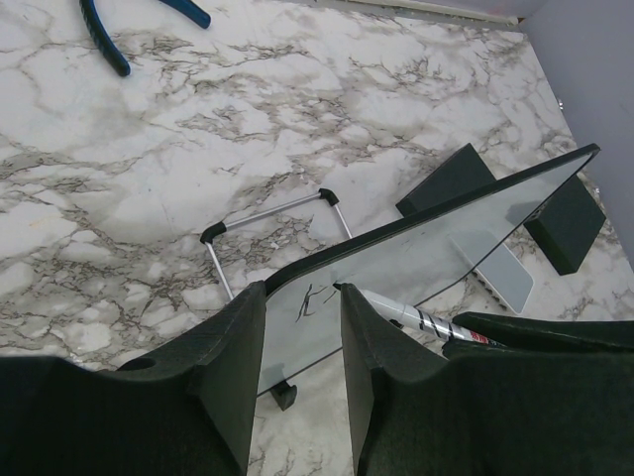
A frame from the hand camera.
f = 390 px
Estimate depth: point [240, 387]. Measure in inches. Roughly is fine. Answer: 4 in
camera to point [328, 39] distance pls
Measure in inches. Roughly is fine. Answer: 20 in
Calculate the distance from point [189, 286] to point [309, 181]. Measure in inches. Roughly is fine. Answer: 7 in
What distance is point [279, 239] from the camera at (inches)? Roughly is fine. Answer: 15 in
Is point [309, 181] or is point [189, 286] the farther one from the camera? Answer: point [309, 181]
